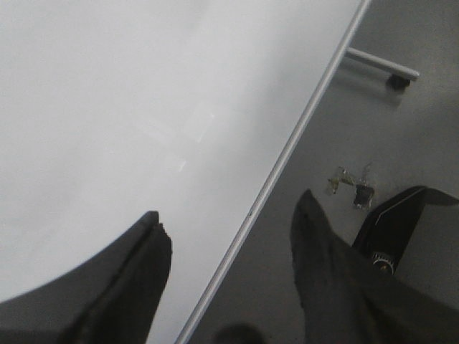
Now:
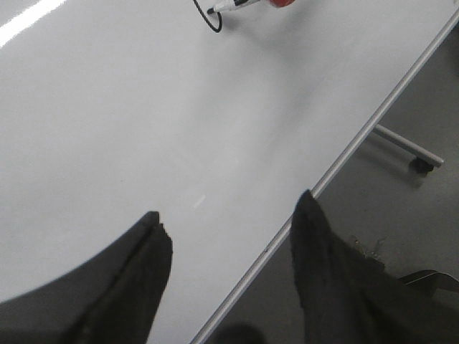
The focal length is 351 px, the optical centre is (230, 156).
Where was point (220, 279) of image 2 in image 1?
[207, 255]
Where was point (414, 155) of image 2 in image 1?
[389, 73]
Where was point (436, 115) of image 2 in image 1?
[406, 26]
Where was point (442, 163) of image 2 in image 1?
[418, 75]
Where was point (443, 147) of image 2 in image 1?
[417, 59]
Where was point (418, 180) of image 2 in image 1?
[397, 97]
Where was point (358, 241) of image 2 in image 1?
[345, 170]
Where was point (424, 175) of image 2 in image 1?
[402, 92]
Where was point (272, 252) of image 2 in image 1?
[256, 215]
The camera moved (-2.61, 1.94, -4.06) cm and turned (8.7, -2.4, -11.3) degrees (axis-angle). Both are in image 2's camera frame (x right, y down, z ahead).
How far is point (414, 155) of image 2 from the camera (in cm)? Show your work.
Same point in image 1: (389, 73)
Lens distortion: small
Without the rotation = (389, 73) rotated by (-8.7, 2.4, 11.3) degrees = (412, 160)
Shift in y = 160 − 155 = 5 px, too small to triangulate
Depth by eye ≈ 121.7 cm
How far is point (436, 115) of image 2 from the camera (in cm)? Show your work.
Same point in image 1: (406, 26)
Lens distortion: small
Without the rotation = (406, 26) rotated by (-8.7, 2.4, 11.3) degrees = (435, 118)
Shift in y = 118 − 115 = 3 px, too small to triangulate
Depth by eye ≈ 123.6 cm
